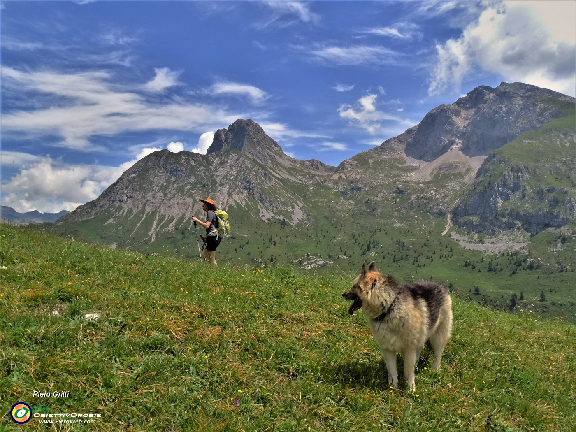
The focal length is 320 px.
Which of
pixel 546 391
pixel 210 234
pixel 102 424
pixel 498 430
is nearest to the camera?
pixel 102 424

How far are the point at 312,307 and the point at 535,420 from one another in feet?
21.5

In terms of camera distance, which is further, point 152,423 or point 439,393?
point 439,393

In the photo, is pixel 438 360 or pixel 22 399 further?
pixel 438 360

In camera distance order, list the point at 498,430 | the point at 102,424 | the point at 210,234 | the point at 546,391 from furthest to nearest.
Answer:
the point at 210,234
the point at 546,391
the point at 498,430
the point at 102,424

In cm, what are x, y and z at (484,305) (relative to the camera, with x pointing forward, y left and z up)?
(1728, -1070, -485)

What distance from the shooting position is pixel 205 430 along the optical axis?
5355 mm

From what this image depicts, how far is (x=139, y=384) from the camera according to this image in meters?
6.24

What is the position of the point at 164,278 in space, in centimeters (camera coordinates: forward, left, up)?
(1138, 443, -225)

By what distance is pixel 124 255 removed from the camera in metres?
13.8

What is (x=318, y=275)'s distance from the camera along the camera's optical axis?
17.2 metres

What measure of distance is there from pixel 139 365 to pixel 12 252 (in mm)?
7639

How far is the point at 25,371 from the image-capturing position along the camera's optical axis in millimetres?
5867

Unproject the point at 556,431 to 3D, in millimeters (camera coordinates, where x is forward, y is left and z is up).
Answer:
(6465, -5470, -4388)

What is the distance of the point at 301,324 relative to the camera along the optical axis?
397 inches

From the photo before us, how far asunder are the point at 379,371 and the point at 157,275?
8090mm

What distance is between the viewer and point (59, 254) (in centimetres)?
1132

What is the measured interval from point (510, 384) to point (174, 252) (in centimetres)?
1583

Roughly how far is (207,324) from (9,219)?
15362mm

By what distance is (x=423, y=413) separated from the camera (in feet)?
21.6

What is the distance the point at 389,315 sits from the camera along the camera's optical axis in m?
7.39

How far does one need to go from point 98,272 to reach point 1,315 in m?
3.53

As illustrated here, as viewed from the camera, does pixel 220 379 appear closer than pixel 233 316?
Yes
